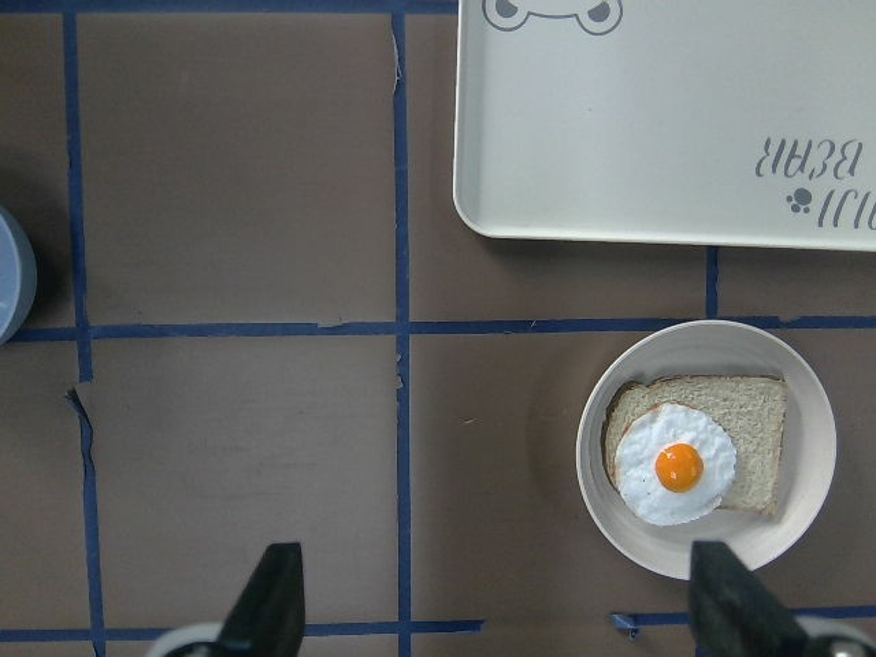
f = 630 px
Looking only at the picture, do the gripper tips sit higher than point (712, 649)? Yes.
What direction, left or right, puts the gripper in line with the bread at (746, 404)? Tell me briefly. Right, as far as I can tell.
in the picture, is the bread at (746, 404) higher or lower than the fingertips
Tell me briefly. The bread at (746, 404) is higher in the picture.
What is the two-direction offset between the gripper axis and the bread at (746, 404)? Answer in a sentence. You'd move 21.8 centimeters to the right and 3.5 centimeters down.
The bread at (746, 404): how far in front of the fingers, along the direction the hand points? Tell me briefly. 32.4 centimeters along the approach axis.
